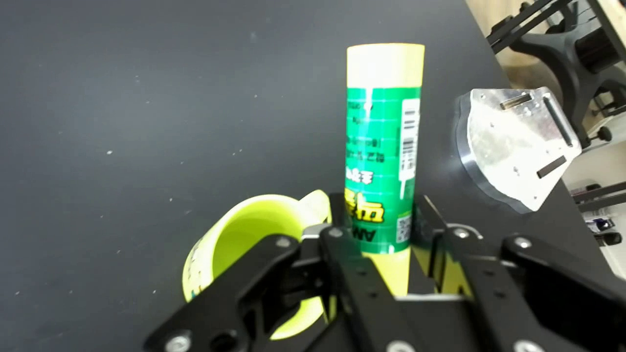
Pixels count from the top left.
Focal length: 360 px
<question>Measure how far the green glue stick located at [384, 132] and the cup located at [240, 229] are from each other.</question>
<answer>14.7 cm.</answer>
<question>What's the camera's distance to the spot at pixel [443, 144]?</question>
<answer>47.7 cm.</answer>
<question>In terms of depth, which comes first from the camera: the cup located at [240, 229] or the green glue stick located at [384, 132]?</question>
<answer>The green glue stick.</answer>
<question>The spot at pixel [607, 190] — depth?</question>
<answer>169.5 cm.</answer>
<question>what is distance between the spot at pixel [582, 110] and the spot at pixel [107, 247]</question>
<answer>262.5 cm.</answer>
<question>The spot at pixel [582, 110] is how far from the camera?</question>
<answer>215.8 cm.</answer>
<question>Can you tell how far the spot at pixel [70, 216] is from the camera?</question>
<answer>25.7 cm.</answer>
